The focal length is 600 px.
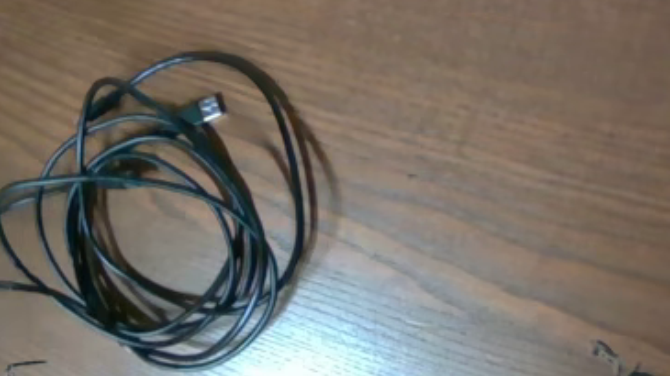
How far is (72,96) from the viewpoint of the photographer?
0.397 meters

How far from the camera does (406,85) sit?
336 millimetres

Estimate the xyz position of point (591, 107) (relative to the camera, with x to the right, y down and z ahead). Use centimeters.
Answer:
(12.9, -4.0, 31.2)

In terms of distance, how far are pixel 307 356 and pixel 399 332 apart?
0.059m

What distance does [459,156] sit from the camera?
1.082 feet

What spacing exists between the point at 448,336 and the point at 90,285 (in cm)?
23.9

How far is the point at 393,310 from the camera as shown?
1.123ft

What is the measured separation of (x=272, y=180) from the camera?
1.181 ft

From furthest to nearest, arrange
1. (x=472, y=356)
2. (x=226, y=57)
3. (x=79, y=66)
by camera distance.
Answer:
1. (x=79, y=66)
2. (x=226, y=57)
3. (x=472, y=356)

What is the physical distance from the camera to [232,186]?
0.359 m

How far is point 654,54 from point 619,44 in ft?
0.054

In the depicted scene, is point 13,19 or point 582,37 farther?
point 13,19

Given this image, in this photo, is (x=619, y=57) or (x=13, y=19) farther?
(x=13, y=19)

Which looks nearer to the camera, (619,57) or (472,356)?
(619,57)

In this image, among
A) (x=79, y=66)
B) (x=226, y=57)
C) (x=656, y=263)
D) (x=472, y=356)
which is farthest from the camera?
(x=79, y=66)

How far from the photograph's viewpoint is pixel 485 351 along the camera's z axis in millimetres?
329

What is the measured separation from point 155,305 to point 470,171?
219 mm

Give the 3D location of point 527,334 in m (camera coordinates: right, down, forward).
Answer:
(0.103, 0.079, 0.323)

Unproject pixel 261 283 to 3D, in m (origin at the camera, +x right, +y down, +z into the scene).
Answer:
(-0.045, 0.058, 0.357)

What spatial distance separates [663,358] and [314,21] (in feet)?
0.849

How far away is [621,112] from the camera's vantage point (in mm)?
308

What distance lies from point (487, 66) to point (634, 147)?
8.3cm

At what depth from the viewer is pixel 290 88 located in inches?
13.96
